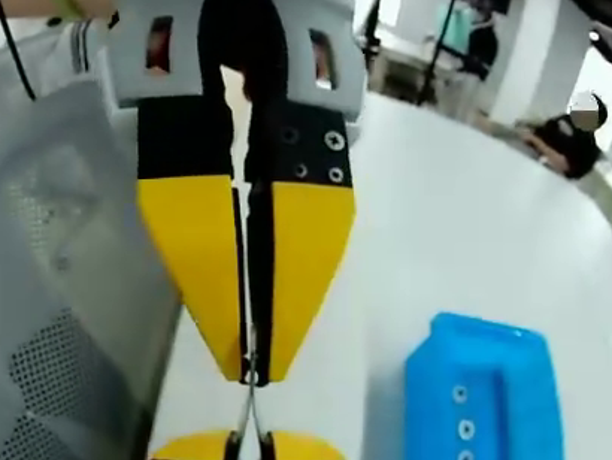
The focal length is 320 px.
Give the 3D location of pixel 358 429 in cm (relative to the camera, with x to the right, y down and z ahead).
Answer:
(3.9, 12.3, 17.1)

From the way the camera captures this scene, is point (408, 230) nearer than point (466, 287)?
No

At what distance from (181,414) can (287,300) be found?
14.2cm

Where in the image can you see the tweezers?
(247,408)

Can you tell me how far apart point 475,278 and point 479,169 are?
12.46 inches

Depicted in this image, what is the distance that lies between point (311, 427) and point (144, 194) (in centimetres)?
17.0

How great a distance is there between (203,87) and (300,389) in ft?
0.586

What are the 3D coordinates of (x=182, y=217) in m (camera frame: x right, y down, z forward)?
(-0.025, -0.003, 0.062)

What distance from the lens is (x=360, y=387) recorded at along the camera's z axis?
0.631 ft

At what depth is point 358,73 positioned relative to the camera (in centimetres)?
8.9

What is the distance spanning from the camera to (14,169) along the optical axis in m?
0.113

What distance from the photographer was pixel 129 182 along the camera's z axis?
0.187 metres

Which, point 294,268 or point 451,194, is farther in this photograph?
point 451,194

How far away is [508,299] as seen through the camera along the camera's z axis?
292 mm

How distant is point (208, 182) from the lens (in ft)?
0.215

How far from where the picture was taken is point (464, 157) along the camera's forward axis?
54.4 cm

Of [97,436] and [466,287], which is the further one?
[466,287]

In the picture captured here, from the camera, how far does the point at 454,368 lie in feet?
0.700
